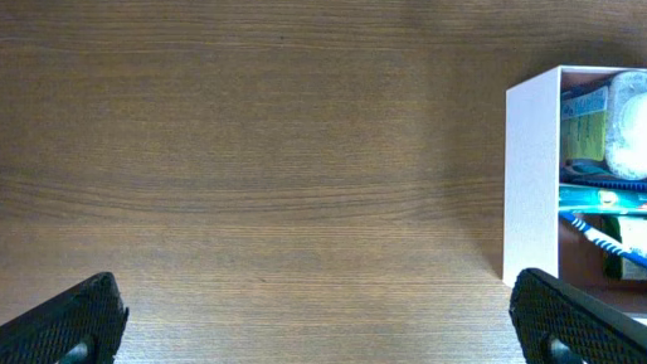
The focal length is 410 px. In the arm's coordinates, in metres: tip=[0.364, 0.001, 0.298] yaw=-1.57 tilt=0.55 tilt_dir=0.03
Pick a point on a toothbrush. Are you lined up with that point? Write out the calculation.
Toothbrush: pixel (613, 247)
Where the gripper would land: (328, 212)
Error right in the picture ≈ 0.261 m
Error up in the picture ≈ -0.027 m
Picture right, in the arm's axes = (cos(yaw), sin(yaw)) = (cos(-1.57), sin(-1.57)) = (0.001, -1.000)
Picture up, in the arm's axes = (-sin(yaw), cos(yaw)) = (1.000, 0.001)
Move = error right × picture right + error up × picture up = 0.261 × (0.001, -1.000) + (-0.027) × (1.000, 0.001) = (-0.027, -0.261) m
Target = tip + move = (0.364, 0.001) + (-0.027, -0.261) = (0.337, -0.260) m
Distance to move = √((-0.027)² + (-0.261)²) = 0.262 m
Lined up (within 0.02 m)? 0.262 ≥ 0.02, so no
